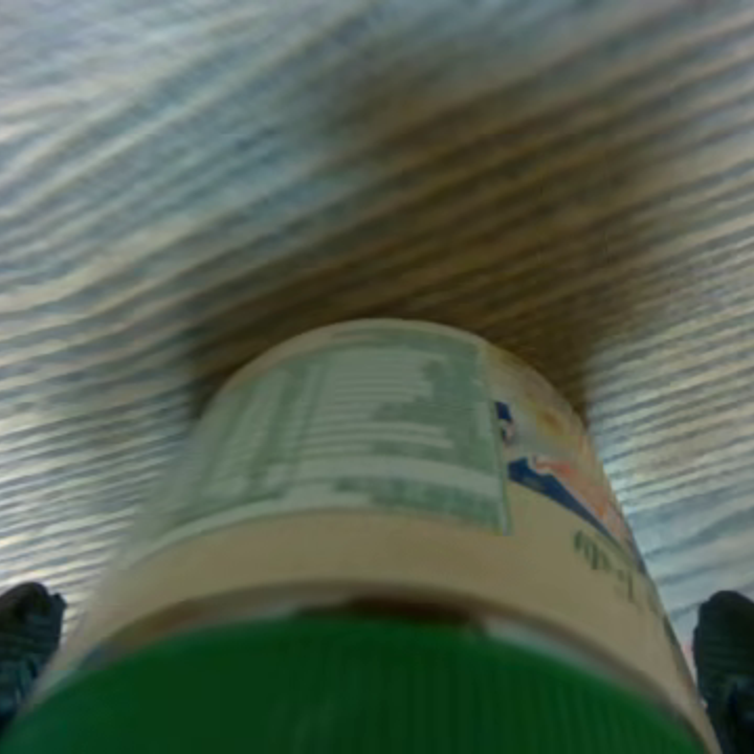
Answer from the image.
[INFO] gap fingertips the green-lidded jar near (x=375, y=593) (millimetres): 47
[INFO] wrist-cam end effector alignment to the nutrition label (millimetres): left: 4 / up: 36
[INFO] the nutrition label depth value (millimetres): 72
